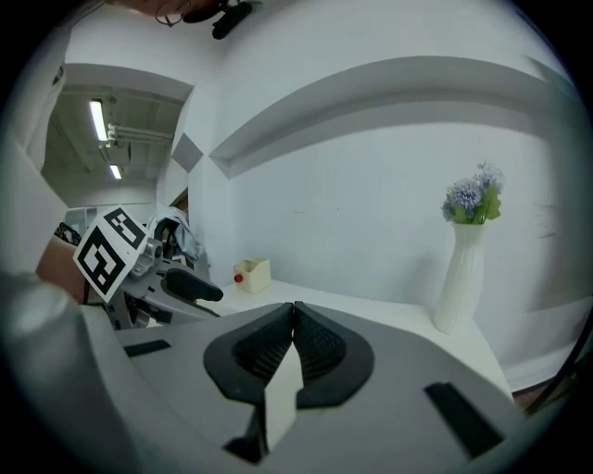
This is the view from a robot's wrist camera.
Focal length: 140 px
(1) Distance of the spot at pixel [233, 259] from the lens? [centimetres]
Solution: approximately 96.4 cm
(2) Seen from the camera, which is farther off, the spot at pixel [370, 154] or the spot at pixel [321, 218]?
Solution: the spot at pixel [321, 218]
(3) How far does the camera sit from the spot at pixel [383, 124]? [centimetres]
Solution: approximately 37.0 cm
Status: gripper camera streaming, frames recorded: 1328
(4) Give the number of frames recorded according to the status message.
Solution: 1328 frames
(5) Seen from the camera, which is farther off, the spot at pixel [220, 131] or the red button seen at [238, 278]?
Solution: the spot at pixel [220, 131]
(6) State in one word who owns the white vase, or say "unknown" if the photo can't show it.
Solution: Unknown
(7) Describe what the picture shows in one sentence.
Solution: A fisheye view from a gripper with black fingers shows a white surface against a white wall, with a white vase of bluish-purple flowers on the right, a small cream-coloured object with a red part near the middle, and black-and-white square markers on the left.
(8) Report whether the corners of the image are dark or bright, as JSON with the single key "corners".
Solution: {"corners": "dark"}
